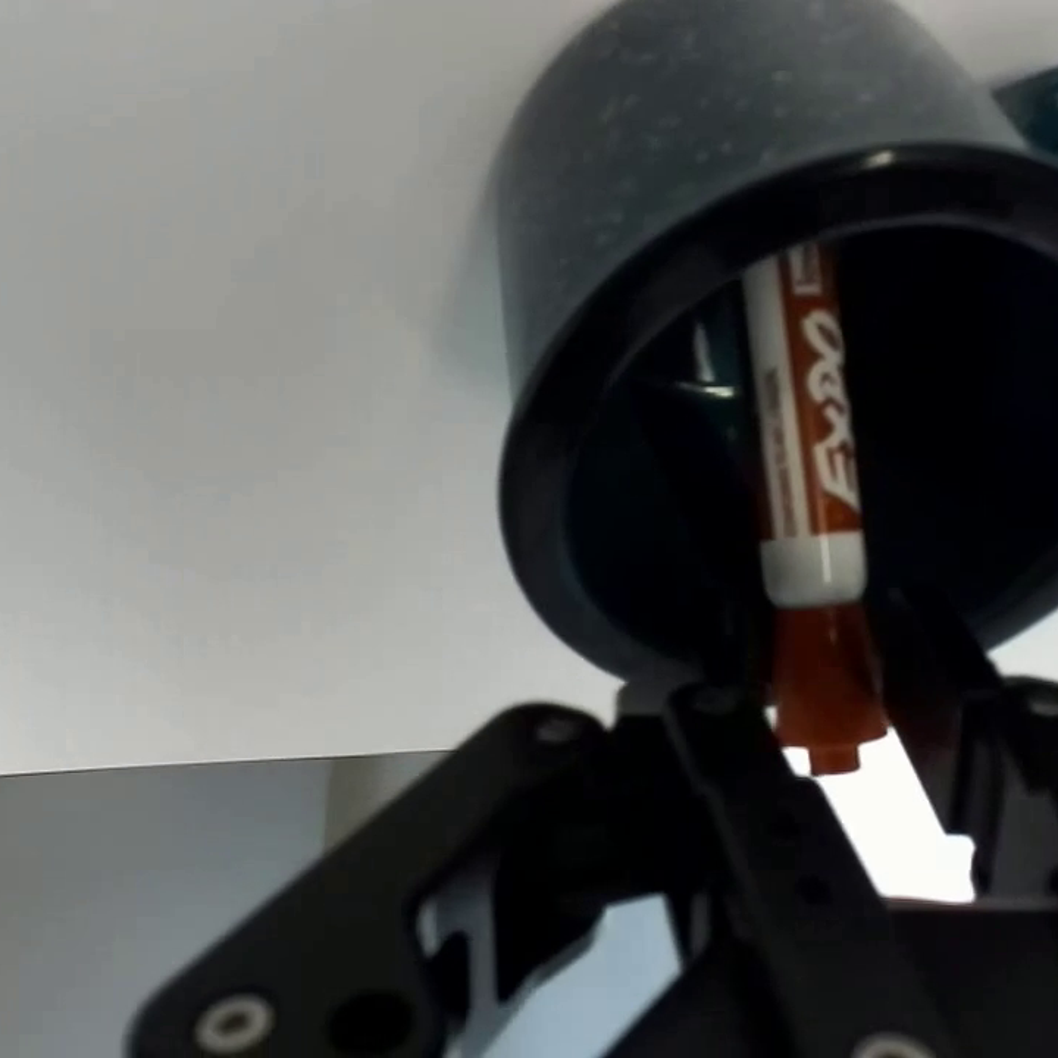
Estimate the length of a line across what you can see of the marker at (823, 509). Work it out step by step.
True span: about 1.5 cm
Edges: (763, 517), (861, 505)
Span in the image = sqrt((861 - 763)^2 + (517 - 505)^2) = 99 px
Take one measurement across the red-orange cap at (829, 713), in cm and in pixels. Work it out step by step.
True span: about 2.6 cm
Edges: (821, 608), (835, 773)
Span in the image = sqrt((835 - 821)^2 + (773 - 608)^2) = 166 px
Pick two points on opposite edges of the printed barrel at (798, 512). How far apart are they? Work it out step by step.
True span: about 1.5 cm
Edges: (762, 517), (860, 505)
Span in the image = sqrt((860 - 762)^2 + (517 - 505)^2) = 99 px
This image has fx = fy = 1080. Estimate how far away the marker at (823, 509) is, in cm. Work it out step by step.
Depth = focal length * true span / span in the image = 1080 * 1.5 / 99 = 16.4 cm
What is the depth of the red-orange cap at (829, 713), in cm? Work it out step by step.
Depth = focal length * true span / span in the image = 1080 * 2.6 / 166 = 16.9 cm
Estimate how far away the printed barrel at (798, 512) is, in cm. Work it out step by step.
Depth = focal length * true span / span in the image = 1080 * 1.5 / 99 = 16.4 cm
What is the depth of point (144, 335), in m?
0.216
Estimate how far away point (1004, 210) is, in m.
0.121
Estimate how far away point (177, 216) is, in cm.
20.0
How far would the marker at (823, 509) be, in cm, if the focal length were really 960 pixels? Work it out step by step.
Depth = focal length * true span / span in the image = 960 * 1.5 / 99 = 14.5 cm
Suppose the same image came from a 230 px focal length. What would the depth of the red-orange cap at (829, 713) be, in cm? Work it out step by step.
Depth = focal length * true span / span in the image = 230 * 2.6 / 166 = 3.6 cm
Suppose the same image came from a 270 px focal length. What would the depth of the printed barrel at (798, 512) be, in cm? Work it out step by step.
Depth = focal length * true span / span in the image = 270 * 1.5 / 99 = 4.1 cm
